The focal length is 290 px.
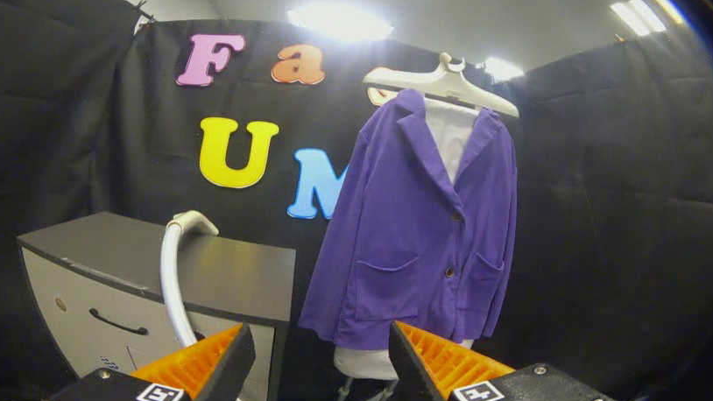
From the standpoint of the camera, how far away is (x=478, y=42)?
9.190 feet

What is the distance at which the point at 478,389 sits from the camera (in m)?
0.070

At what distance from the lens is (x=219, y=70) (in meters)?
1.007

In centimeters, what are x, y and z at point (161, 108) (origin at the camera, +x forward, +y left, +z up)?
(90.3, 76.6, 43.8)

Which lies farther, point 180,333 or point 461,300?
point 461,300

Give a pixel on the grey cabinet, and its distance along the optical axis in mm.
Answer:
(137, 256), 380 mm

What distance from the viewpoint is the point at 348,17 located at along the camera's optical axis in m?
2.694

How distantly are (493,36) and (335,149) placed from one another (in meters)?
3.066

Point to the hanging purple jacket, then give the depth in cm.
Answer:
(417, 231), 55.4 cm

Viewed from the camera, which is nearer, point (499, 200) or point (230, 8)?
point (499, 200)

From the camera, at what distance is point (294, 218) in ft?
3.681

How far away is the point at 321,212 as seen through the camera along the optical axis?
1146mm

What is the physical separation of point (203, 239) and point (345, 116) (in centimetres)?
82.8

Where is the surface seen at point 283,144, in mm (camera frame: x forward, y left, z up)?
(1114, 291, 260)

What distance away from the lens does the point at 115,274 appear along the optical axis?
11.77 inches

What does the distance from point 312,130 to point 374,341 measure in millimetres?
920

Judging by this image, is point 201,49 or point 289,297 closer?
point 289,297

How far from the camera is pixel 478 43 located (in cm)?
281.1

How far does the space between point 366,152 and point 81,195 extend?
3.545 feet
